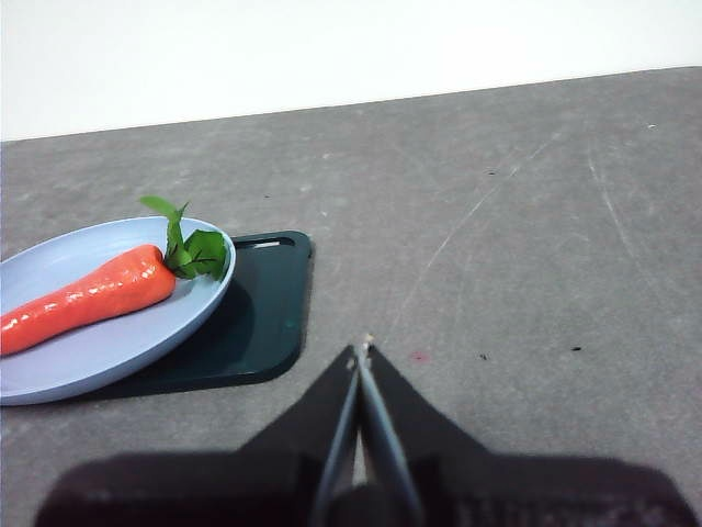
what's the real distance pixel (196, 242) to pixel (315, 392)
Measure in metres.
0.271 metres
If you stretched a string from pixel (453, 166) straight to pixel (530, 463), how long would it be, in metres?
0.465 metres
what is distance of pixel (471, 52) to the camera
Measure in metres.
0.687 metres
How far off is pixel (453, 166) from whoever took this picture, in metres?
0.500 metres
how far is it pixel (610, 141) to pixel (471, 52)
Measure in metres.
0.266 metres
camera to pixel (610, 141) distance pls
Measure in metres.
0.507 metres
